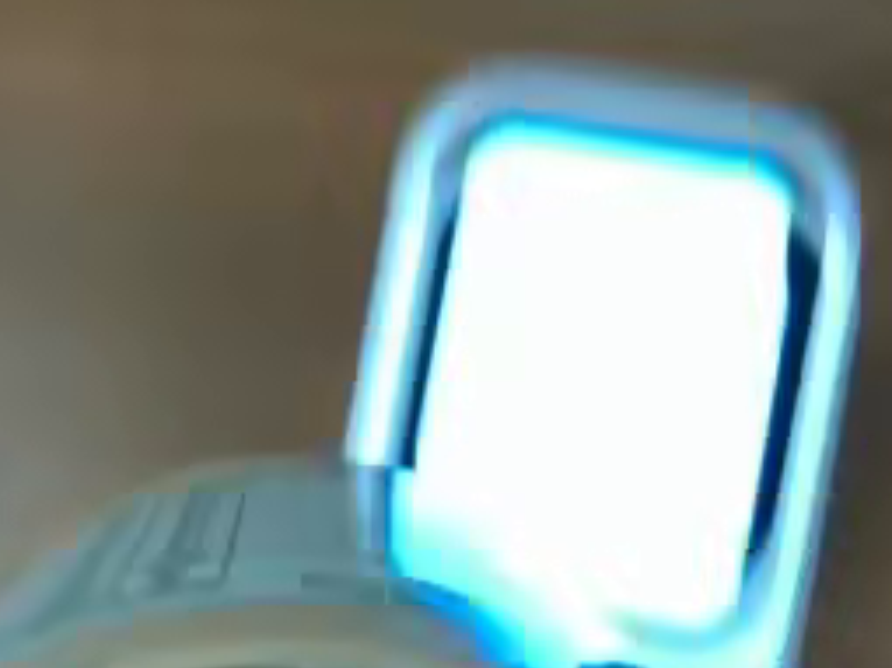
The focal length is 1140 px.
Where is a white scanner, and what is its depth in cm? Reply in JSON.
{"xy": [610, 379], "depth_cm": 21.4}
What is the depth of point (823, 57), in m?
0.312
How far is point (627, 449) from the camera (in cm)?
21.3
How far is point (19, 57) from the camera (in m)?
0.334
